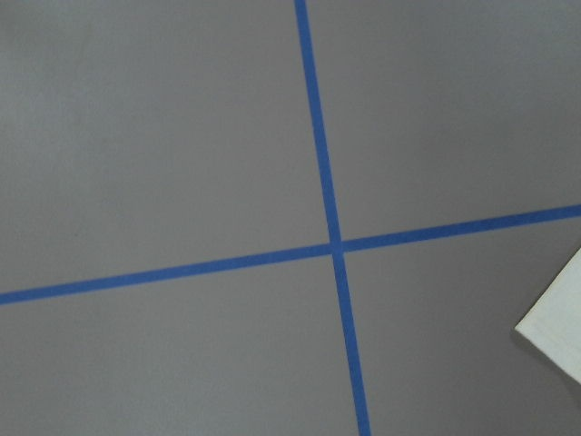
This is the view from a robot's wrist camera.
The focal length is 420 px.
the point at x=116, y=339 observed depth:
36.7cm.
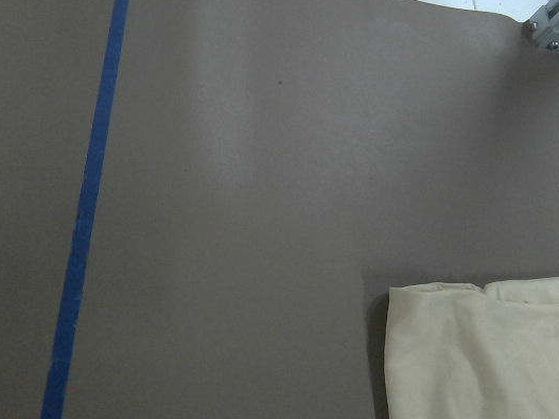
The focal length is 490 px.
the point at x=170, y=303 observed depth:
29.0cm.
